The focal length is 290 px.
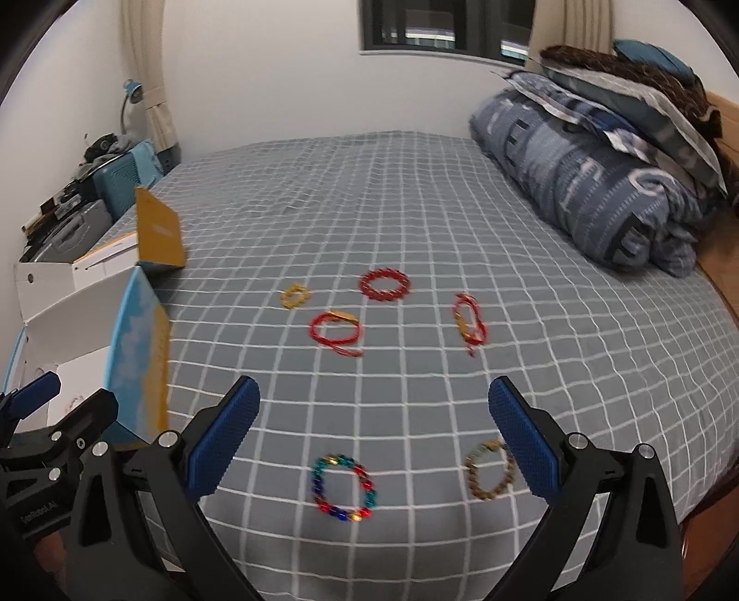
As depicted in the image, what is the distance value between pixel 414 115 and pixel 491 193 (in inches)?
21.66

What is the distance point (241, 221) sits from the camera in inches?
24.98

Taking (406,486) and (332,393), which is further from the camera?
(332,393)

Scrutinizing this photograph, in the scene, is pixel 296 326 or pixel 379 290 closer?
pixel 296 326

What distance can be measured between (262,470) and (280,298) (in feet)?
0.83

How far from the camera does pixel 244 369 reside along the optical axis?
311 millimetres

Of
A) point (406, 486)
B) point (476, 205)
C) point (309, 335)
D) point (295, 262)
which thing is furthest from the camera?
point (476, 205)

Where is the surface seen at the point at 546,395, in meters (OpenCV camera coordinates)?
(0.195, 0.109, 0.274)

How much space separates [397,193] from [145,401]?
2.338 ft

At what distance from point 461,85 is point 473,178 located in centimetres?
49.7

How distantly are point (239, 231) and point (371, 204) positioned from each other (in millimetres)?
326

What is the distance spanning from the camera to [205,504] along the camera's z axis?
18.2 cm

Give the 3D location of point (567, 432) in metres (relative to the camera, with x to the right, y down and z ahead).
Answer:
(0.206, 0.142, 0.233)

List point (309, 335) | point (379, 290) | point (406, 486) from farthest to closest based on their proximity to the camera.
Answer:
point (379, 290)
point (309, 335)
point (406, 486)

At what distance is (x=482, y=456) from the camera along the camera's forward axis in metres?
0.23

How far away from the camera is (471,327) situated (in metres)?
0.36

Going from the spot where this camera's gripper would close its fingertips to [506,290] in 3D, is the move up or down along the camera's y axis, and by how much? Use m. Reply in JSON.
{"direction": "up", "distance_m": 0.053}

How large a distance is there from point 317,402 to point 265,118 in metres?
1.22

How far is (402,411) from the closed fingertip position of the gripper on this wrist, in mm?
168

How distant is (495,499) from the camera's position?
19.7 cm

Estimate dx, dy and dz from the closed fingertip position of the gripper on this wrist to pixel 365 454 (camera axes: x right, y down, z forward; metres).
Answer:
(-0.013, 0.110, 0.114)

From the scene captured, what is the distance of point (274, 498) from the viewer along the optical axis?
200mm

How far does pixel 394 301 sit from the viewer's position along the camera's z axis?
1.312 ft

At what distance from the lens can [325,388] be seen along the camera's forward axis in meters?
0.30

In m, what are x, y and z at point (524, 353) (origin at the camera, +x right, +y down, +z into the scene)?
(0.185, 0.066, 0.318)

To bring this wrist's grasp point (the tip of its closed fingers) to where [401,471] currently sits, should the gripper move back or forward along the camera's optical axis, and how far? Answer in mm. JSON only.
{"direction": "forward", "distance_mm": 99}
